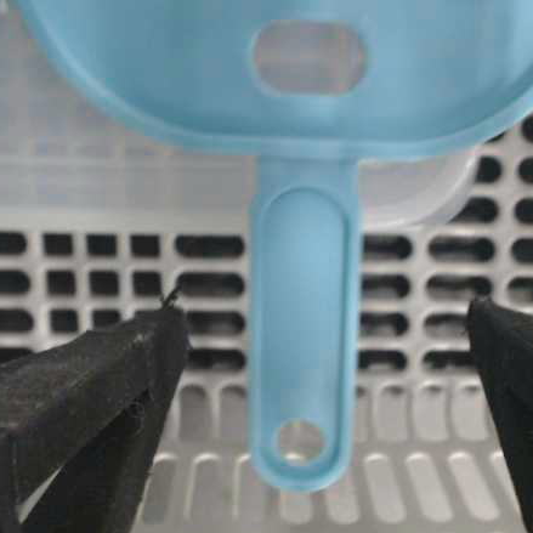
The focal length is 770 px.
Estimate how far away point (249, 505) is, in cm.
24.3
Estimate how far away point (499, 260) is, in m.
0.262
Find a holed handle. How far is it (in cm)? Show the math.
Pixel: (304, 316)
Edge pixels: (298, 489), (308, 164)
Size in pixels = sqrt((308 - 298)^2 + (489 - 164)^2) = 325 px
True size: about 7.9 cm
Depth = focal length * true size / size in pixels = 770 * 7.9 / 325 = 18.7 cm
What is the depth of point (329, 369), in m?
0.182
